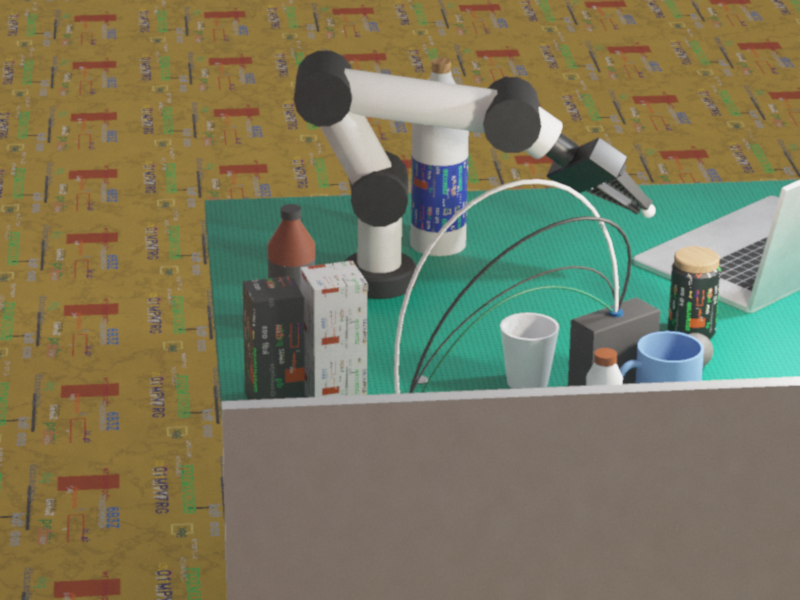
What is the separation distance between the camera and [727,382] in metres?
3.088

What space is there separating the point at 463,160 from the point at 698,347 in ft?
1.949

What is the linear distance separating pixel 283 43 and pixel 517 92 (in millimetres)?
2847

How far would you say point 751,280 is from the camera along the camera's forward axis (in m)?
3.800

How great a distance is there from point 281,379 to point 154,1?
11.307 ft

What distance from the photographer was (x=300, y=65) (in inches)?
144.94

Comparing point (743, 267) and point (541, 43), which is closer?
point (743, 267)

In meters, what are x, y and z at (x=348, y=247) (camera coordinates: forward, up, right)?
(3.921, 0.083, -0.082)

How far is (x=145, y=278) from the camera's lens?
204.08 inches

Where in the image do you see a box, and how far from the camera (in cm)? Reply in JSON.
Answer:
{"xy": [334, 330], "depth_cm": 339.2}

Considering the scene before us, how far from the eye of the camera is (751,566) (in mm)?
3200

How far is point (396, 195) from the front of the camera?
3.688 meters

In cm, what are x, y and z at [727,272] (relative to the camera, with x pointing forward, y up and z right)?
(382.4, 4.3, 50.7)

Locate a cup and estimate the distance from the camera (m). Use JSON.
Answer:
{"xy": [528, 349], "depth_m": 3.459}

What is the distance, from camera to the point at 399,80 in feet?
11.962

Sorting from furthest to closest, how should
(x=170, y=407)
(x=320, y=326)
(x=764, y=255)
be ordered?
(x=170, y=407), (x=764, y=255), (x=320, y=326)

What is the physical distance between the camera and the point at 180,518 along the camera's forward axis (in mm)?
4334

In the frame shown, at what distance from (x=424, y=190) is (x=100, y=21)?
288.8 centimetres

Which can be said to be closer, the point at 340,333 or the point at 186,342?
the point at 340,333
